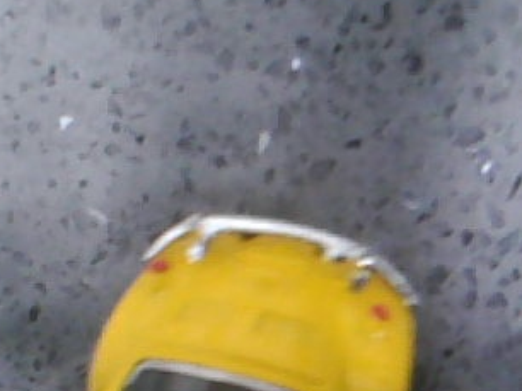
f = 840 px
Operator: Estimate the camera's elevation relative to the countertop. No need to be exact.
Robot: 13 centimeters
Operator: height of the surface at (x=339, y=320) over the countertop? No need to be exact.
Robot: 2 centimeters
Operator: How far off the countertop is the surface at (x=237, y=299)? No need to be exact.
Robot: 3 centimeters
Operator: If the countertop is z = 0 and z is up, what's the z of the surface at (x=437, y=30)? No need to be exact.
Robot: 0 centimeters
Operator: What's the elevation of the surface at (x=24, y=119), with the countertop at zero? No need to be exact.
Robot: 0 centimeters
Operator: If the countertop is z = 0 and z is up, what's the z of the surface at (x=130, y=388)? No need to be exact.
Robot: 4 centimeters
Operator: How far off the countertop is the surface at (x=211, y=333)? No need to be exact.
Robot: 3 centimeters
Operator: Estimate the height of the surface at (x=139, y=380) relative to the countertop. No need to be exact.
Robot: 4 centimeters
